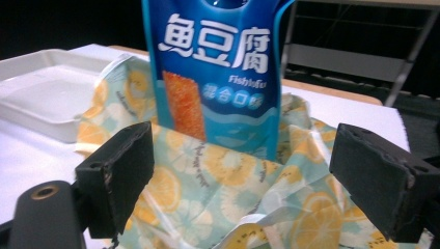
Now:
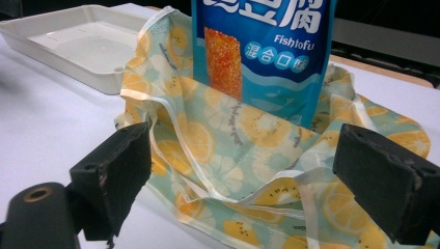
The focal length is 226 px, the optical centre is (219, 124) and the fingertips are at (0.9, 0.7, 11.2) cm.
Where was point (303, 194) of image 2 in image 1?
[270, 236]
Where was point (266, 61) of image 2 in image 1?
[223, 101]
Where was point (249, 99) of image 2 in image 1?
[213, 136]
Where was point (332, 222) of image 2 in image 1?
out of view
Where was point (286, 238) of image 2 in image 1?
out of view
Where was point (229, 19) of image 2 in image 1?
[185, 62]
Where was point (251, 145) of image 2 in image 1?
[218, 186]
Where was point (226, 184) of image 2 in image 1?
[195, 231]
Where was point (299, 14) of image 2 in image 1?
[249, 56]
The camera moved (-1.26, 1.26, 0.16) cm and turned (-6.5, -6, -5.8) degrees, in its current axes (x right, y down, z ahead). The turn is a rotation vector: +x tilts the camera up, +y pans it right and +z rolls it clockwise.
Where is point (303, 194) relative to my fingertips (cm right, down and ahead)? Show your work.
Match in image 1: (270, 236)
Lens distortion: small
Corrected for the turn = (270, 236) rotated by (6.5, 6, 5.8) degrees = (282, 214)
Shift in x = 282 - 303 = -21 px
Pixels from centre = 282 - 219 = 63 px
Depth = (focal length × move right - pixels from centre × move ahead) / shift = (226 × (-1.26) - 63 × 0.16) / (-21) = (-284.76 - 10.08) / (-21) = -294.84 / (-21) = 14.0 cm
Right of the camera = (x - centre x) × depth / focal length = (303 - 219) × 14.0 / 226 = 5.2 cm
Down from the camera = (y - centre y) × depth / focal length = (194 - 124) × 14.0 / 226 = 4.3 cm
From the fingertips = (right, down, depth) - fingertips = (5.2, 4.3, 14.0) - (0.9, 0.7, 11.2) = (4.3, 3.6, 2.8) cm
If I closed now, would that point be between the fingertips? no
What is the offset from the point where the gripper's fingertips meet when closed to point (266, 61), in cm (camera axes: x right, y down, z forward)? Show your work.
Match in image 1: (223, 101)
Lens distortion: small
Corrected for the turn = (223, 101) rotated by (6.5, 6, 5.8) degrees = (251, 76)
Shift in x = 251 - 266 = -15 px
Pixels from centre = 251 - 219 = 32 px
Depth = (focal length × move right - pixels from centre × move ahead) / shift = (226 × (-1.26) - 32 × 0.16) / (-15) = (-284.76 - 5.12) / (-15) = -289.88 / (-15) = 19.3 cm
Right of the camera = (x - centre x) × depth / focal length = (266 - 219) × 19.3 / 226 = 4.0 cm
Down from the camera = (y - centre y) × depth / focal length = (61 - 124) × 19.3 / 226 = -5.4 cm
From the fingertips = (right, down, depth) - fingertips = (4.0, -5.4, 19.3) - (0.9, 0.7, 11.2) = (3.1, -6.1, 8.1) cm
If I closed now, would that point be between the fingertips? no
